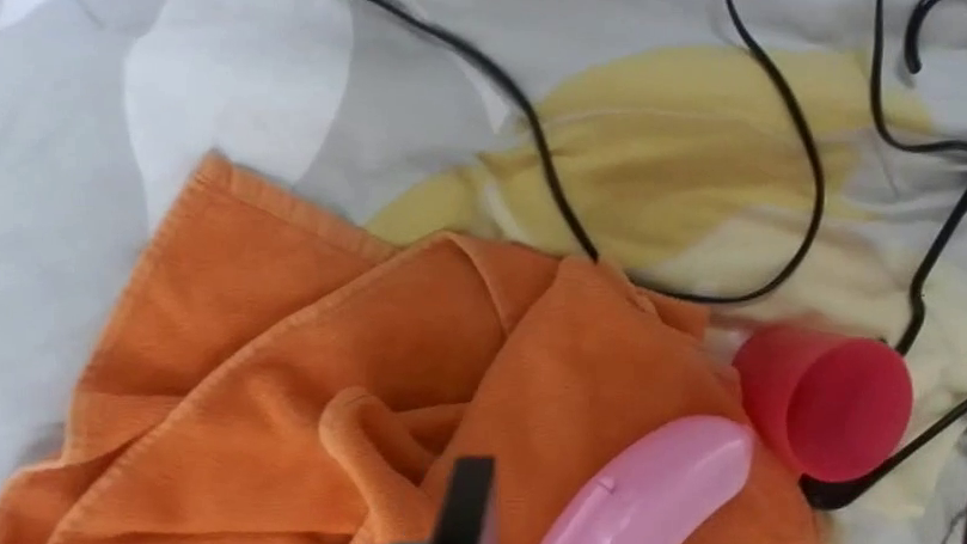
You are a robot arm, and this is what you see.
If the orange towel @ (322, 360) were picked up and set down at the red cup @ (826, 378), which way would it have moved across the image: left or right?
Right.
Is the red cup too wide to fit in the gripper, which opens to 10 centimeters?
No.
